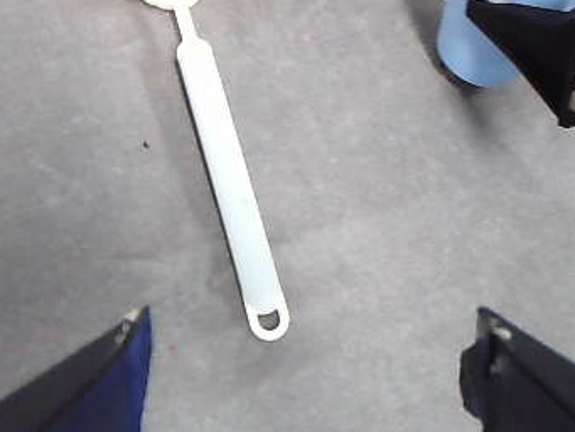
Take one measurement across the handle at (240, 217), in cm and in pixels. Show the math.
Physical span ≈ 16.7 cm
Edges: (191, 36), (274, 339)
Span in pixels = √((274 − 191)² + (339 − 36)²) = 314 px
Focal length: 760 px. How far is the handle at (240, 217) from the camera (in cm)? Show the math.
Distance = focal length × physical span / span in pixels = 760 × 16.7 / 314 = 40.4 cm
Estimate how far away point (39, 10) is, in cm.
42.0
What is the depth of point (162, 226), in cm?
37.8
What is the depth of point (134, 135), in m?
0.398
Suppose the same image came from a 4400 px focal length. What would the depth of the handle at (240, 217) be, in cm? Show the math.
Distance = focal length × physical span / span in pixels = 4400 × 16.7 / 314 = 234.0 cm
